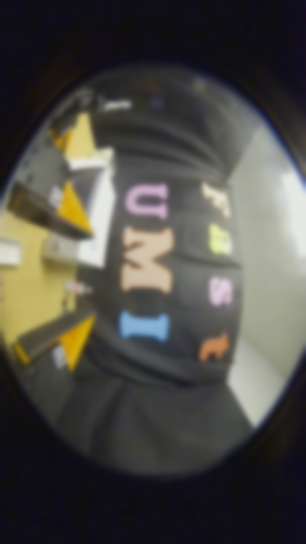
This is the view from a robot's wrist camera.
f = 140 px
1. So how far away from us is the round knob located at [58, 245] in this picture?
Around 13.9 inches.
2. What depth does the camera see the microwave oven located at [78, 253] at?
Somewhere near 13.9 inches.
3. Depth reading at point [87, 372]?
Roughly 25.0 inches from the viewpoint.
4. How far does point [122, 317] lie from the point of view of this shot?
I'd say 28.0 inches.
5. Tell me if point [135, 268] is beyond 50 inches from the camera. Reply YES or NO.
NO
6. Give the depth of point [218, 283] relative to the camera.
30.8 inches from the camera.
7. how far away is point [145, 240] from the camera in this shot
About 29.3 inches from the camera.
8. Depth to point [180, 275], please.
29.7 inches, roughly.
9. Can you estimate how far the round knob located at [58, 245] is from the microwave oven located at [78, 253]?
4.4 inches or so.
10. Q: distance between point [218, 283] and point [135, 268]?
My estimate is 23.6 inches.
